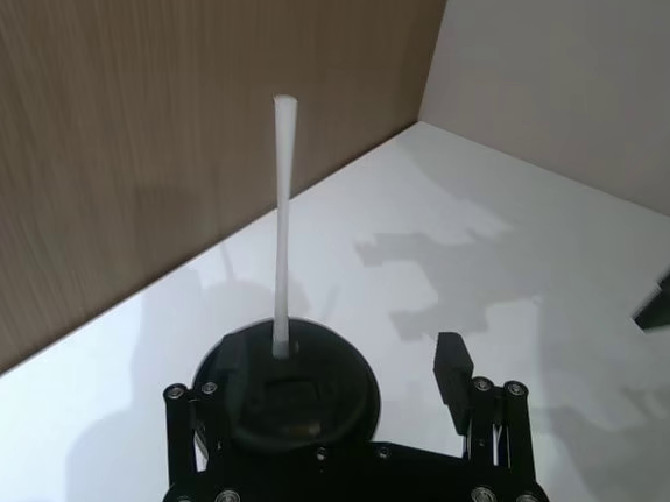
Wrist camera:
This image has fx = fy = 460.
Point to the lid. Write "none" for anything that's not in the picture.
304,380
